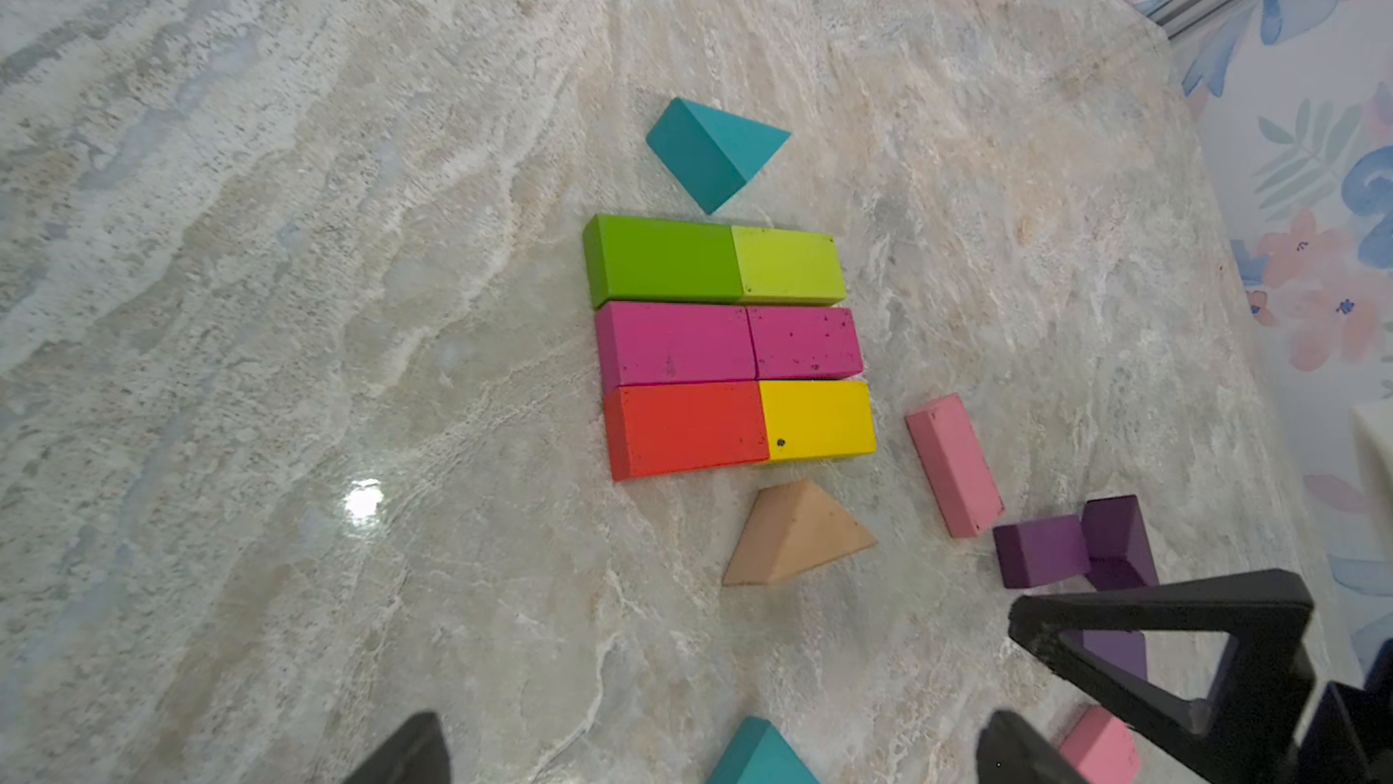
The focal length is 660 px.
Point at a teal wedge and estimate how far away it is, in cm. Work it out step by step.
Pixel: (713, 152)
Opposite edges: (674, 99), (752, 178)
Span in the image = sqrt((752 - 674)^2 + (178 - 99)^2) = 111 px
Physical span: about 4.1 cm
Distance = focal length * physical span / span in the image = 660 * 4.1 / 111 = 24.4 cm
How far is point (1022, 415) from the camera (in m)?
0.38
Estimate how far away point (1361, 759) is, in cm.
17.0
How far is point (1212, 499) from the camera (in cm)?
48.6
